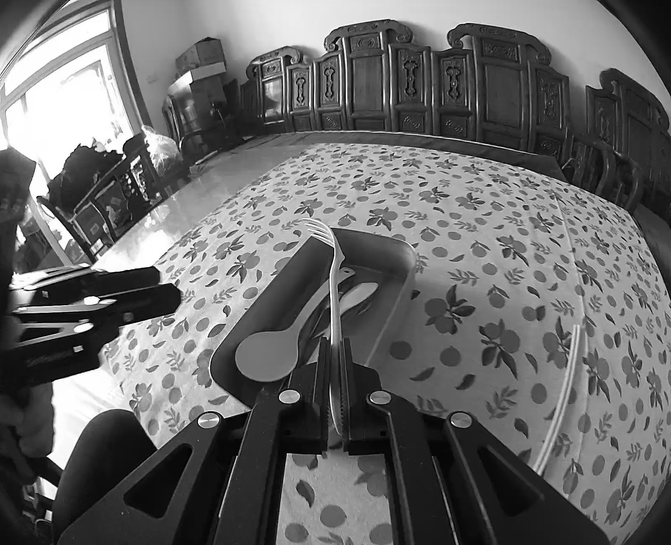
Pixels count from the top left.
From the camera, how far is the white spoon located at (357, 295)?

Roughly 25.8cm.

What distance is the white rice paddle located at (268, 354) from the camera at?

Roughly 22.2cm.

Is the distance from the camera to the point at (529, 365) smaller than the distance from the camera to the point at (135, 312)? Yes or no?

No.

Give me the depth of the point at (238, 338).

Roughly 22.2cm.

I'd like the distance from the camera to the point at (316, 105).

Roughly 129.4cm.

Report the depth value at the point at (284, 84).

Roughly 130.7cm.

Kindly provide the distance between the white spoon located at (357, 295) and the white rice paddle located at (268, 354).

Roughly 10.4cm.

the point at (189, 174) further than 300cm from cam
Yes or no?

No.

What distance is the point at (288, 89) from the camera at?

Roughly 131.6cm.

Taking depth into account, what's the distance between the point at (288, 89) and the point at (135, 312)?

Roughly 177.0cm.

